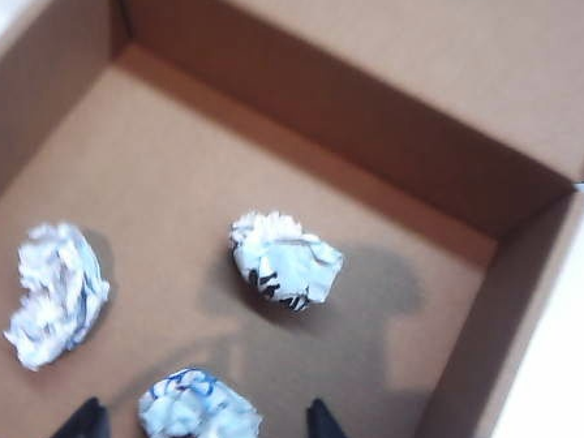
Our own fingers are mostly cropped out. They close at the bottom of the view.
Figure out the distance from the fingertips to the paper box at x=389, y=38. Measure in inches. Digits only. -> 6.4
